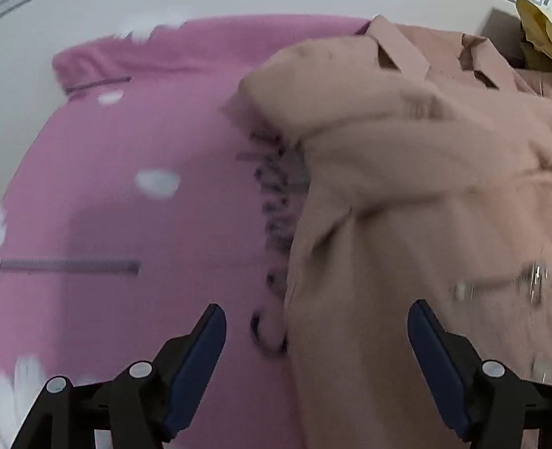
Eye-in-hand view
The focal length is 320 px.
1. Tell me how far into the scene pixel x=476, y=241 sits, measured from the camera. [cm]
15.0 centimetres
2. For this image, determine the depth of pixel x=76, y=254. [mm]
165 millimetres
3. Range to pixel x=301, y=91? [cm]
19.8 centimetres
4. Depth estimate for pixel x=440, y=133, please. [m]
0.175 metres
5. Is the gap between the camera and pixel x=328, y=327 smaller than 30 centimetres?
yes
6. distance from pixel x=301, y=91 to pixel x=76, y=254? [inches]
7.0 inches
